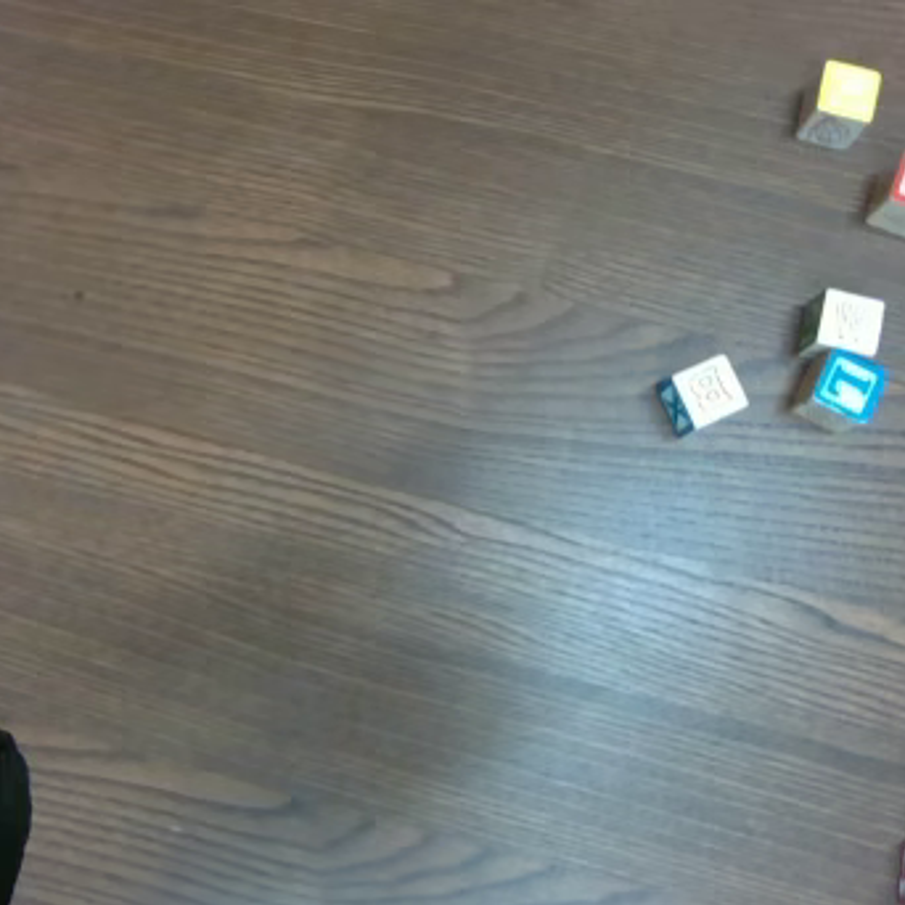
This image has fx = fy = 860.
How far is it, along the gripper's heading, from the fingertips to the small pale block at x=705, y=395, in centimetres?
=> approx. 33.2 cm
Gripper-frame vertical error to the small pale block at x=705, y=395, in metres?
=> down by 0.079 m
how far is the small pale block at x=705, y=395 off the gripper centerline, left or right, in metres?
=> right by 0.120 m
